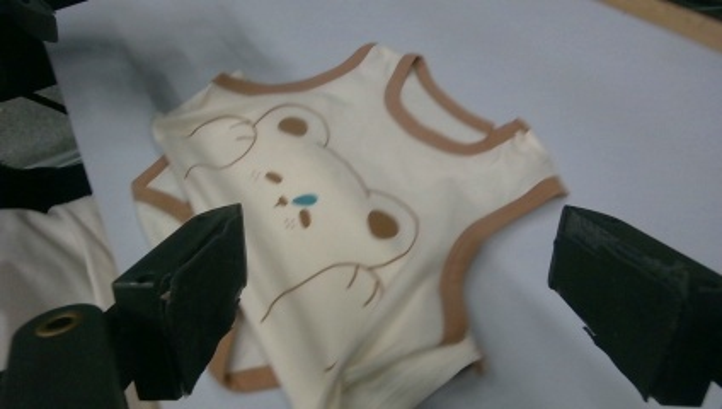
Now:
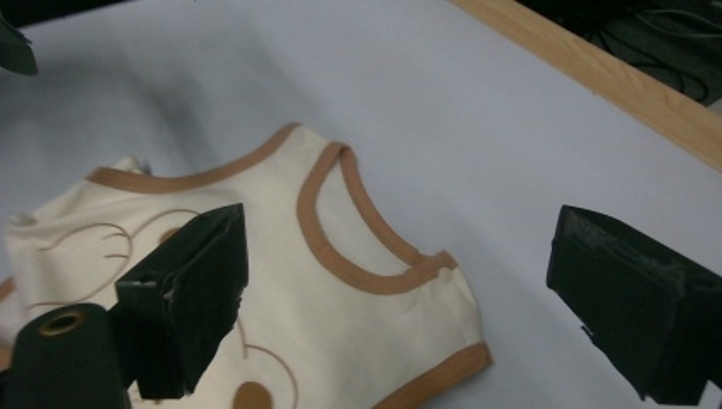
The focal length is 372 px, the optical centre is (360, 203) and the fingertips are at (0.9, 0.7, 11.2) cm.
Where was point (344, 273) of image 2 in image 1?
[434, 143]
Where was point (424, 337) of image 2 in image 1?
[510, 177]
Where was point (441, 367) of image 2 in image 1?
[529, 194]
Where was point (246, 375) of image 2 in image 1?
[372, 207]
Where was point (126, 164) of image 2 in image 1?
[239, 75]
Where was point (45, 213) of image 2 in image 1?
[183, 109]
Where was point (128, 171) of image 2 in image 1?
[241, 80]
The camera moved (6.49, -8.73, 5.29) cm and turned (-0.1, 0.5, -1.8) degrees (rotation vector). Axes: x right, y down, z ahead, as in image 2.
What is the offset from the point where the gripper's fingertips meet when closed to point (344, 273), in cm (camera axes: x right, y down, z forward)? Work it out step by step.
In image 1: (434, 143)
Lens distortion: small
Without the rotation = (434, 143) rotated by (0.1, -0.5, 1.8) degrees = (433, 145)
Shift in y = 145 - 273 = -128 px
Pixels from centre = 145 - 203 = -58 px
Depth = (focal length · move down - pixels from centre · move ahead) / shift = (372 · (-8.73) - (-58) · 5.29) / (-128) = (-3247.56 - (-306.82)) / (-128) = -2940.74 / (-128) = 23.0 cm
Right of the camera = (x - centre x) · depth / focal length = (344 - 360) · 23.0 / 372 = -1.0 cm
Down from the camera = (y - centre y) · depth / focal length = (273 - 203) · 23.0 / 372 = 4.3 cm
From the fingertips = (right, down, depth) - fingertips = (-1.0, 4.3, 23.0) - (0.9, 0.7, 11.2) = (-1.9, 3.6, 11.8) cm
Would the fingertips close on that exact spot? no
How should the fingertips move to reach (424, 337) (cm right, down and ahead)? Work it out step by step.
In image 1: (510, 177)
Lens distortion: small
Without the rotation = (510, 177) rotated by (0.1, -0.5, 1.8) degrees = (507, 181)
Shift in y = 181 - 337 = -156 px
Pixels from centre = 181 - 203 = -22 px
Depth = (focal length · move down - pixels from centre · move ahead) / shift = (372 · (-8.73) - (-22) · 5.29) / (-156) = (-3247.56 - (-116.38)) / (-156) = -3131.18 / (-156) = 20.1 cm
Right of the camera = (x - centre x) · depth / focal length = (424 - 360) · 20.1 / 372 = 3.5 cm
Down from the camera = (y - centre y) · depth / focal length = (337 - 203) · 20.1 / 372 = 7.2 cm
From the fingertips = (right, down, depth) - fingertips = (3.5, 7.2, 20.1) - (0.9, 0.7, 11.2) = (2.6, 6.5, 8.9) cm
Would the fingertips close on that exact spot? no
